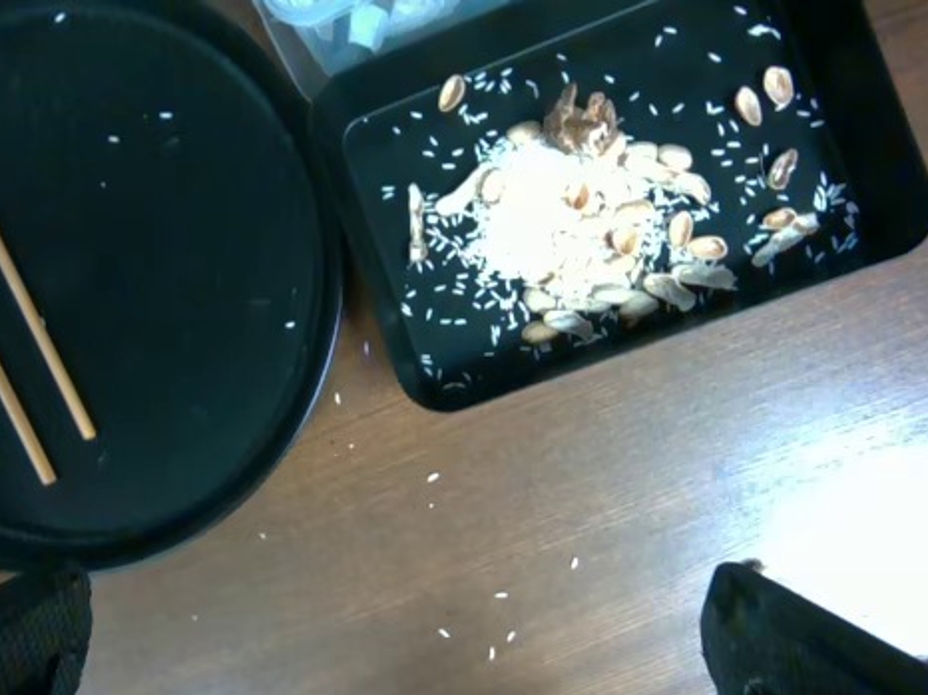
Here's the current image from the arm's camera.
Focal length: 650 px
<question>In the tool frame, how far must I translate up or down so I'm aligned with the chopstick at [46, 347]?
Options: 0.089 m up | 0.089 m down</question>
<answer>0.089 m down</answer>
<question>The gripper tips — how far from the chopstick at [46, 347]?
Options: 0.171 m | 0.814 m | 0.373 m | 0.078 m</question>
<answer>0.373 m</answer>
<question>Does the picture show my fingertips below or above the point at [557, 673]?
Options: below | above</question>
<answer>above</answer>
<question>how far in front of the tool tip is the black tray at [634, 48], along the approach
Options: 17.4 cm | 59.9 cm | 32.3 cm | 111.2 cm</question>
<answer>32.3 cm</answer>
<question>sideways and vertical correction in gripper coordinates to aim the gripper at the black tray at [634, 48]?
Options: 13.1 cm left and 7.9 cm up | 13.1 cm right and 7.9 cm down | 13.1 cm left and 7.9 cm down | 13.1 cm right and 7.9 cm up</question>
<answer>13.1 cm right and 7.9 cm up</answer>
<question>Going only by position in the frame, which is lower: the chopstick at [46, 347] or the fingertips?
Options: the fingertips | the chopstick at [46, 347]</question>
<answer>the fingertips</answer>
